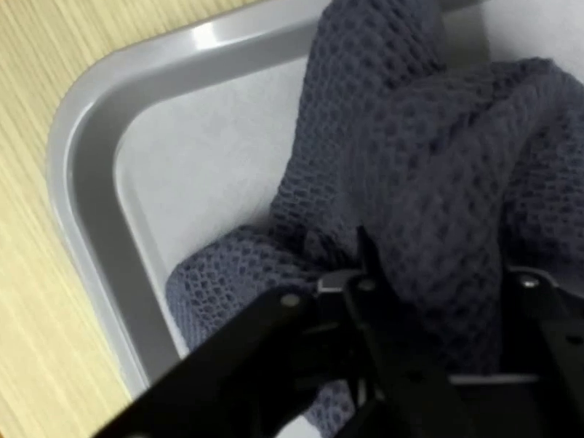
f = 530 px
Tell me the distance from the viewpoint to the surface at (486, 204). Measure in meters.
The camera is 0.118 m from the surface at (486, 204).
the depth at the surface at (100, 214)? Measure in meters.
Close to 0.221 m.
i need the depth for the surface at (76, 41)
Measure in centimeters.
Estimated at 20.9 cm.
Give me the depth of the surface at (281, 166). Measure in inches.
7.9 in from the camera.
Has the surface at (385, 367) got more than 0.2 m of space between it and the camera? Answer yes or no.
No.
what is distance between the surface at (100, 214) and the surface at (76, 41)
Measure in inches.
The distance is about 2.7 in.
